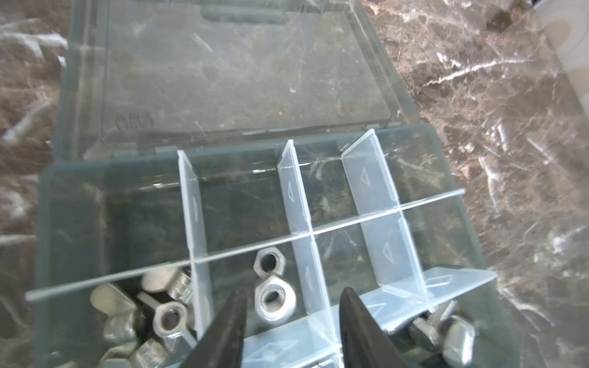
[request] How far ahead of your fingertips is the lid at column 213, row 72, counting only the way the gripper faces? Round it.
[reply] About 18 centimetres.
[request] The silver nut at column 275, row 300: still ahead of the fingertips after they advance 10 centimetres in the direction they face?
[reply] No.
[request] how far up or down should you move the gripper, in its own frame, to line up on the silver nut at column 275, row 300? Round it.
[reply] 7 centimetres down.
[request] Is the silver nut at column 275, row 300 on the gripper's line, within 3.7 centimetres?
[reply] No.
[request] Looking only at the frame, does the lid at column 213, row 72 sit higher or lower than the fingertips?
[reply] Higher.
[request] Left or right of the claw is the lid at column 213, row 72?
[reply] Left.
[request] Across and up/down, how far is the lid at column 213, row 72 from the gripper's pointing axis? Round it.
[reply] 8 centimetres left, 9 centimetres up.
